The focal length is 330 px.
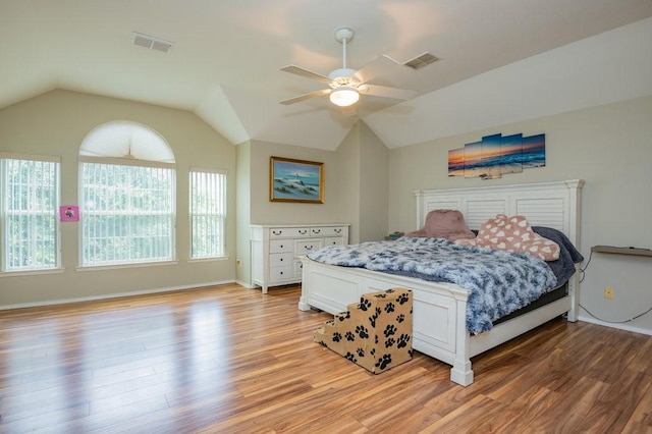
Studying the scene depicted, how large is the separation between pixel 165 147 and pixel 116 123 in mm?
666

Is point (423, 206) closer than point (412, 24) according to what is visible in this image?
No

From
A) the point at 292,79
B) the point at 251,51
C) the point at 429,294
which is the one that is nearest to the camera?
the point at 429,294

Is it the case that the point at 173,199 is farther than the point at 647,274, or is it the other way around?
the point at 173,199

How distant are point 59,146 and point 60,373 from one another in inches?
121

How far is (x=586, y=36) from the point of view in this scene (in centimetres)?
299

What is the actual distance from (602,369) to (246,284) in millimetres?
4317

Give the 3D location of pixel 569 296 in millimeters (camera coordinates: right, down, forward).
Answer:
(2642, 866, 3604)

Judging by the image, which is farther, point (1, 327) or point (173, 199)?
point (173, 199)

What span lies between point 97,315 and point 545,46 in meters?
5.43

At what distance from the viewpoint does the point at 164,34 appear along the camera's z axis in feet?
9.65

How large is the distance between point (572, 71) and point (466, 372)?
3.19 meters

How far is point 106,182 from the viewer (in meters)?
4.55

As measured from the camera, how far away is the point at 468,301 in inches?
91.1

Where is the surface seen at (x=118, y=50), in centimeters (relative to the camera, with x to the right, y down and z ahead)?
(-201, -161, 323)

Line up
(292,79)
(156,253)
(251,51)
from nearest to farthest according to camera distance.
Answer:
(251,51), (292,79), (156,253)

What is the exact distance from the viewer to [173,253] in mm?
4996

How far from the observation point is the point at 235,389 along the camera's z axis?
7.18ft

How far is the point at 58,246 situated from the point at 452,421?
479cm

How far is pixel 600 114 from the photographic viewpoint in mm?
3602

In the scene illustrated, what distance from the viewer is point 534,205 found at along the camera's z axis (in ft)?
13.1

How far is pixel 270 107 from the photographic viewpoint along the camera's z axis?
4699 millimetres

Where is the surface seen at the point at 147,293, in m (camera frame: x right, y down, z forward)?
(-2.53, 1.09, 4.71)
